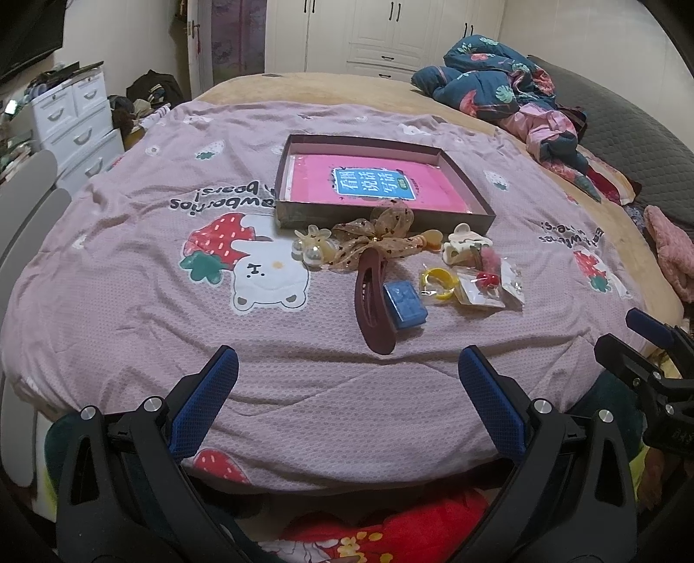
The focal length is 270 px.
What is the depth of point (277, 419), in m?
0.178
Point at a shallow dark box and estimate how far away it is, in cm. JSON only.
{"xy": [471, 191], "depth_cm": 39.6}
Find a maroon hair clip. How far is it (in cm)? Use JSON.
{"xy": [373, 299], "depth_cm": 24.1}
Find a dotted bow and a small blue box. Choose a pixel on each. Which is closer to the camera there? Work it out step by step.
Dotted bow: at (378, 234), depth ≈ 29.6 cm
Small blue box: at (406, 303), depth ≈ 23.4 cm
Depths: 23.4 < 29.6
Answer: small blue box
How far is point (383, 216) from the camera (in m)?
0.292
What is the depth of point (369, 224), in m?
0.297
